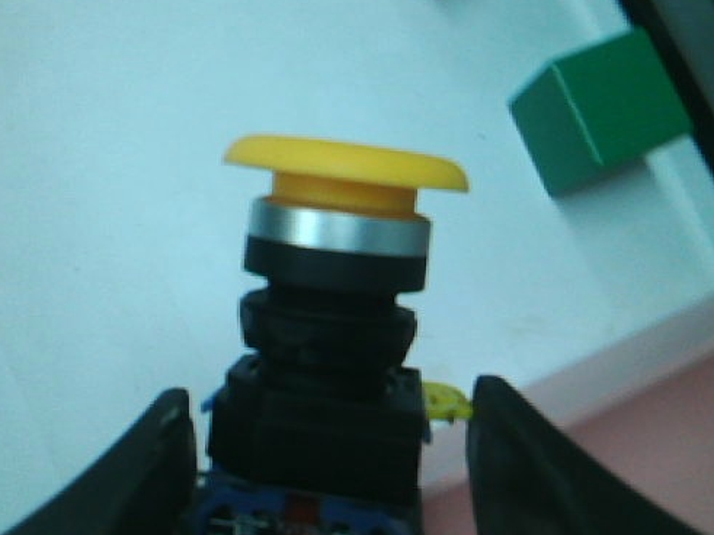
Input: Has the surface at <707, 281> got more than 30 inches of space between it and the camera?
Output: No
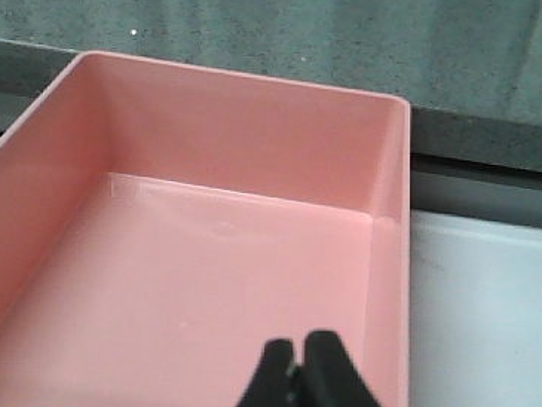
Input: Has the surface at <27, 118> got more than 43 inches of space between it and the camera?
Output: No
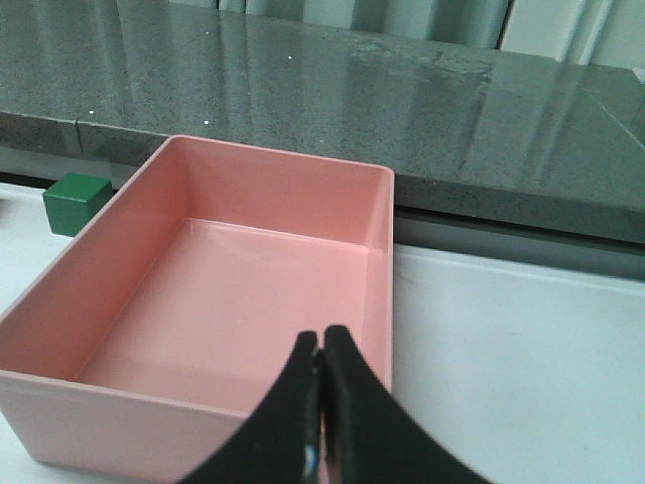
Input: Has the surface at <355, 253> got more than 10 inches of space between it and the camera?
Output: Yes
